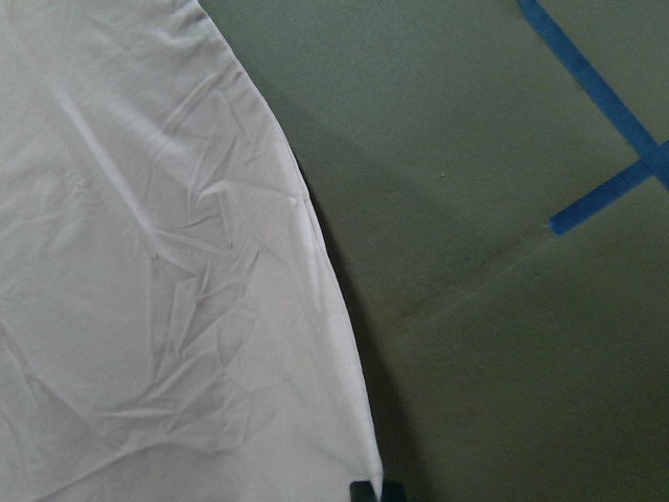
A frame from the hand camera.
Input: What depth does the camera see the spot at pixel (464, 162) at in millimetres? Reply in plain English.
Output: The spot at pixel (464, 162) lies at roughly 262 mm from the camera.
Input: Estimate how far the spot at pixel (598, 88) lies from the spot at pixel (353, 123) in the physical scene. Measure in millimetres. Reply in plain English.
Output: The estimated distance from the spot at pixel (598, 88) to the spot at pixel (353, 123) is 128 mm.
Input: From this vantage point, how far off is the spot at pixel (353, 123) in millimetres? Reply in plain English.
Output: The camera is separated from the spot at pixel (353, 123) by 280 mm.
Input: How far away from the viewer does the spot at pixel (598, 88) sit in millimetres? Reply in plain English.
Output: From the lens, the spot at pixel (598, 88) is about 243 mm away.
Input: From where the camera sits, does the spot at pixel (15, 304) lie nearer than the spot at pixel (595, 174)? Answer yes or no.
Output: No.
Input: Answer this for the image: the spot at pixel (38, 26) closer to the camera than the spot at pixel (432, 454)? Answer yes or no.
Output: No.
